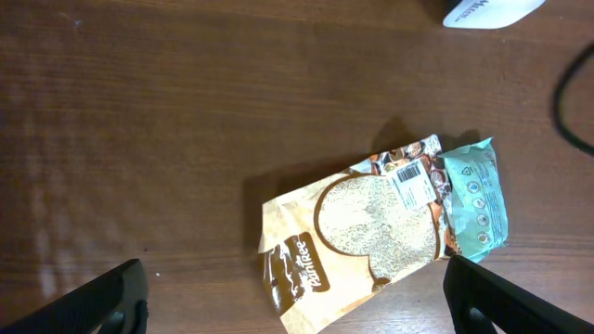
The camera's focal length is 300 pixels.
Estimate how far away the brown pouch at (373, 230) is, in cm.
33.0
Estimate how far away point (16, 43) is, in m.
0.280
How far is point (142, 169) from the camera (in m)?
0.304
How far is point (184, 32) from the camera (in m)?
0.303
